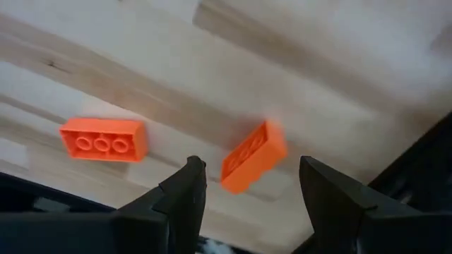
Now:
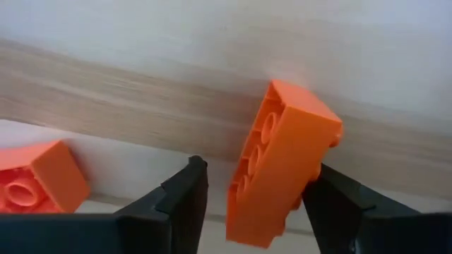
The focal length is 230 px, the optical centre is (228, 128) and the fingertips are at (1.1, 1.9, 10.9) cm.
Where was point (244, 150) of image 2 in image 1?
[239, 147]
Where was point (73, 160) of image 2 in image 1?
[144, 132]
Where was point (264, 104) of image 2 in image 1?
[257, 131]
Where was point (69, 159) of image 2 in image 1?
[143, 132]
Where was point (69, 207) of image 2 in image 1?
[138, 158]
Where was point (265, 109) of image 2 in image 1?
[257, 133]
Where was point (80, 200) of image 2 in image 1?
[143, 155]
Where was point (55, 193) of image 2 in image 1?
[137, 149]
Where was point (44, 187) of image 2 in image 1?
[135, 145]
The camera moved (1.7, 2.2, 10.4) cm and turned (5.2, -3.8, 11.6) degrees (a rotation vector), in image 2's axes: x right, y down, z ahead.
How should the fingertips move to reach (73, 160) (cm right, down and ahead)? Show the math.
In image 1: (144, 132)
Lens distortion: small
With the camera's turn undone = (144, 132) rotated by (-5.2, 3.8, -11.6) degrees = (165, 168)
Shift in x = 165 − 73 = 92 px
Pixels from centre = 165 − 228 = -63 px
Depth = (focal length × move right − pixels from centre × move ahead) / shift = (230 × 1.7 − (-63) × 10.4) / 92 = (391 − (-655.2)) / 92 = 1046.2 / 92 = 11.4 cm
Right of the camera = (x − centre x) × depth / focal length = (73 − 228) × 11.4 / 230 = -7.7 cm
Down from the camera = (y − centre y) × depth / focal length = (160 − 128) × 11.4 / 230 = 1.6 cm
From the fingertips = (right, down, depth) − fingertips = (-7.7, 1.6, 11.4) − (1.1, 1.9, 10.9) = (-8.8, -0.3, 0.5) cm
Between the fingers? no
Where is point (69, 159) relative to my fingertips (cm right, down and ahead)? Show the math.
In image 1: (143, 132)
Lens distortion: small
With the camera's turn undone = (143, 132) rotated by (-5.2, 3.8, -11.6) degrees = (164, 168)
Shift in x = 164 − 69 = 95 px
Pixels from centre = 164 − 228 = -64 px
Depth = (focal length × move right − pixels from centre × move ahead) / shift = (230 × 1.7 − (-64) × 10.4) / 95 = (391 − (-665.6)) / 95 = 1056.6 / 95 = 11.1 cm
Right of the camera ≈ -7.8 cm
Down from the camera ≈ 1.5 cm
From the fingertips = (right, down, depth) − fingertips = (-7.8, 1.5, 11.1) − (1.1, 1.9, 10.9) = (-8.9, -0.4, 0.2) cm
Between the fingers? no
